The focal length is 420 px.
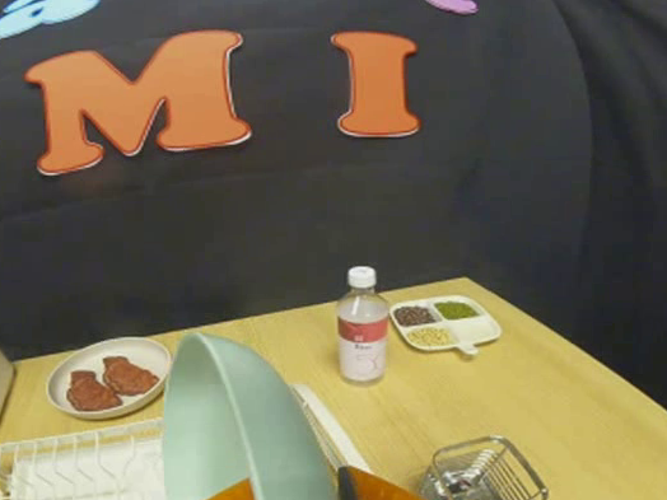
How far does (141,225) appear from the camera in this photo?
64.5 centimetres

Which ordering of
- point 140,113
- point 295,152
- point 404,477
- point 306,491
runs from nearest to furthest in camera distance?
1. point 306,491
2. point 404,477
3. point 140,113
4. point 295,152

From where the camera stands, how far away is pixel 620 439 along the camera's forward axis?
0.375 m

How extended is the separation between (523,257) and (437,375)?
51.2 cm

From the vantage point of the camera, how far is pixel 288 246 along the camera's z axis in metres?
0.742

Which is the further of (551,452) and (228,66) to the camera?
(228,66)

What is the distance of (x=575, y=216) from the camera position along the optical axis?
897 mm

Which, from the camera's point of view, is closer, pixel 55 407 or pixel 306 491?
pixel 306 491

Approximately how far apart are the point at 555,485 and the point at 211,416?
375mm

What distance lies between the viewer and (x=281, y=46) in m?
0.606

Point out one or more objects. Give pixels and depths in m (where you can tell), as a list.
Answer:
- pale green plate [248, 454]
- wooden worktop [592, 428]: 0.404 m
- white cap [362, 277]: 0.468 m
- white wire dish rack [45, 498]
- small wire basket [486, 479]

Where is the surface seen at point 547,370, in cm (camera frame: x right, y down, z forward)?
(32.0, 18.5, 53.0)

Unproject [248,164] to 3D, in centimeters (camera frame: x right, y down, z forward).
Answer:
(-13.5, -16.5, 66.8)

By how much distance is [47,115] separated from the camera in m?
0.520

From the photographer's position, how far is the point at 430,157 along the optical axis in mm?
761

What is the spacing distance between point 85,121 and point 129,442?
0.547m

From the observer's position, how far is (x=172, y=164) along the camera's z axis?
627mm

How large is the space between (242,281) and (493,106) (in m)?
0.631
